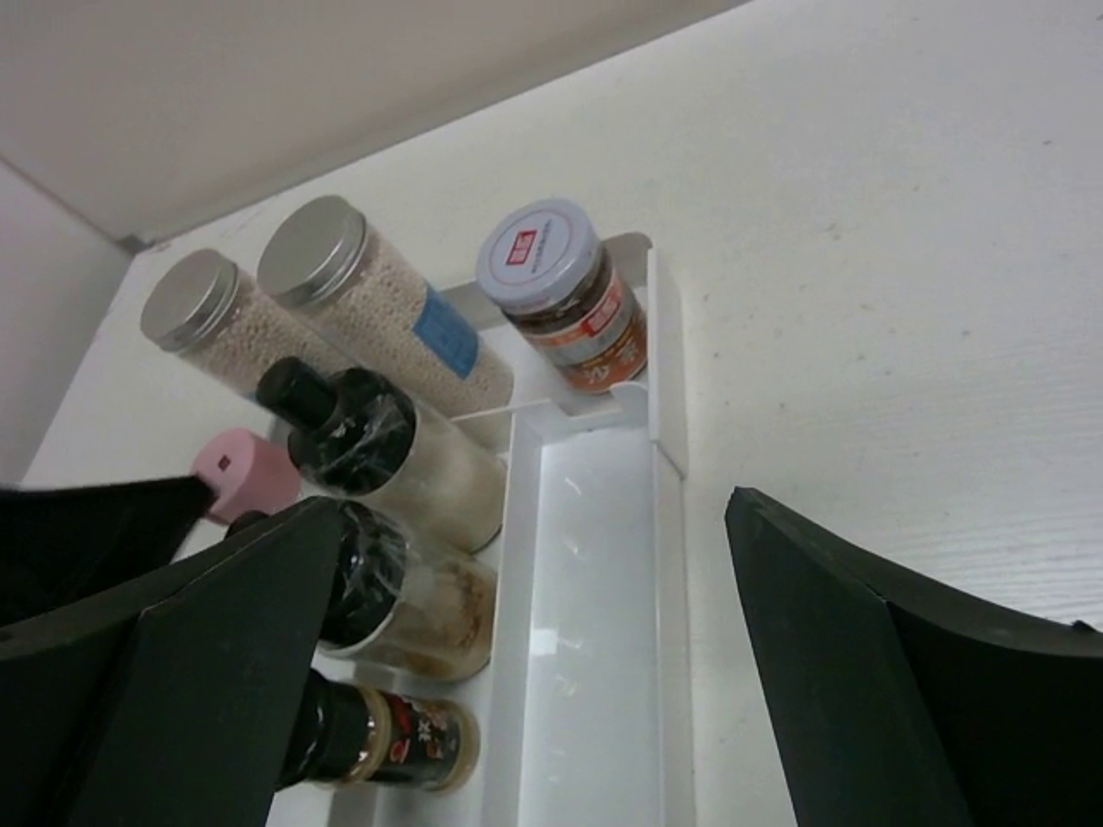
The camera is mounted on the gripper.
The black cap located at x=293, y=388 width? Roughly is fine. Use a full sentence.
The black cap located at x=293, y=388 has a width of 32 mm.

What's the distance to the small dark bottle located at x=366, y=440 from the camera position? Roughly is fine. Use a full sentence.
Relative to the camera, the small dark bottle located at x=366, y=440 sits at a depth of 287 mm.

depth from camera for the black cap located at x=293, y=388
Roughly is fine. Use a full sentence.
From the look of it, the black cap located at x=293, y=388 is 272 mm from the camera.

